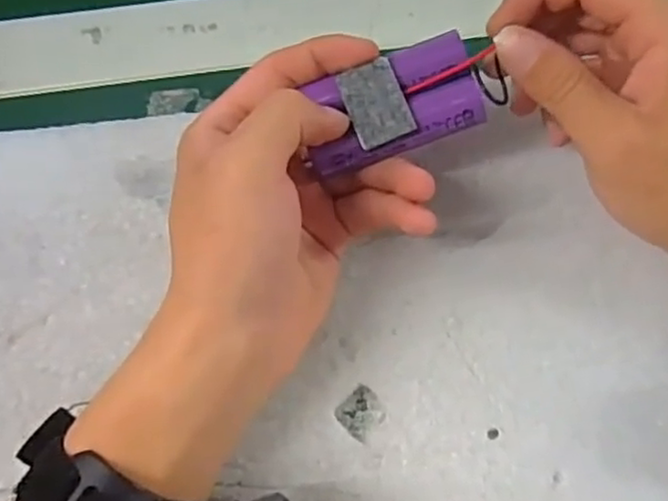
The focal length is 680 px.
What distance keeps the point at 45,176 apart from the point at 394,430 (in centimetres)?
18.1

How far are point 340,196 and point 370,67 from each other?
0.168 feet

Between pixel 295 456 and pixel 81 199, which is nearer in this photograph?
pixel 295 456

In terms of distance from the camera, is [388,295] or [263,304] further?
[388,295]

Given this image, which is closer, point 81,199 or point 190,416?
point 190,416

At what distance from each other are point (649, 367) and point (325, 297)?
12.9 cm

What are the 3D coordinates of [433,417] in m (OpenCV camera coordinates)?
(0.039, 0.064, 0.264)

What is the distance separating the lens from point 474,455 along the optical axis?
0.259 m

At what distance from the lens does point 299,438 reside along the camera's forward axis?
26.7 centimetres

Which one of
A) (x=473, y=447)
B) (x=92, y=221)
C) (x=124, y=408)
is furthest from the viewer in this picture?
(x=92, y=221)

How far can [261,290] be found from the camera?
0.216 m

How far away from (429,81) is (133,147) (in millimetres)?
136

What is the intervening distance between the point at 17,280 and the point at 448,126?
18.4 centimetres

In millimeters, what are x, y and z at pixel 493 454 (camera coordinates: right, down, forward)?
(61, 77, 259)

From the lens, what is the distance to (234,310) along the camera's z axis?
8.43 inches

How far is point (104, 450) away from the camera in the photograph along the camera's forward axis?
0.214 meters

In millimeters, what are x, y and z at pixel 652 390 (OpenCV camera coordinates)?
(123, 54, 259)

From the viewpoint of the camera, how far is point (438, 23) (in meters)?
0.315

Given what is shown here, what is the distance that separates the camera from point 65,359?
0.277 m

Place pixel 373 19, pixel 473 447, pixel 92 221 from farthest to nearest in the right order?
pixel 373 19 → pixel 92 221 → pixel 473 447

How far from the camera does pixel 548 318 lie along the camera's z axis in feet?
0.883

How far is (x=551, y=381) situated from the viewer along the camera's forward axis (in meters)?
0.264

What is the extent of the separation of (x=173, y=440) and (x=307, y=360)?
0.069 metres
